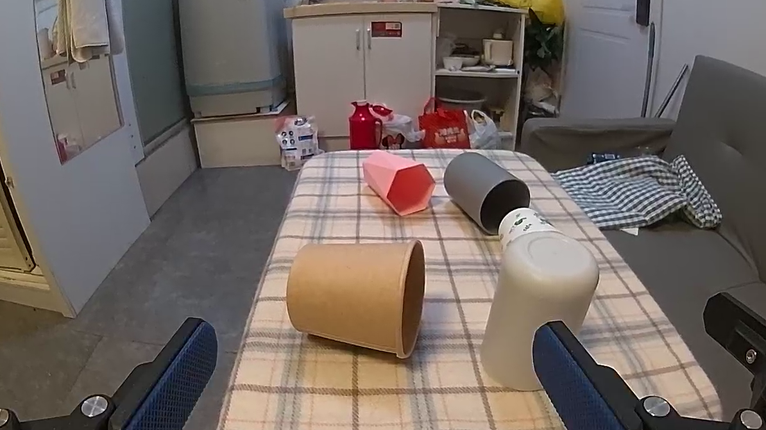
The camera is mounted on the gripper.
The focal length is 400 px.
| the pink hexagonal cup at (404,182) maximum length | 4.0 inches |
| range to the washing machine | 63.4 inches |
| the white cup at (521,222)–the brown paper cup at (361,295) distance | 7.3 inches |
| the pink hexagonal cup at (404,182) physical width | 2.4 inches |
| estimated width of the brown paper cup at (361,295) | 2.9 inches |
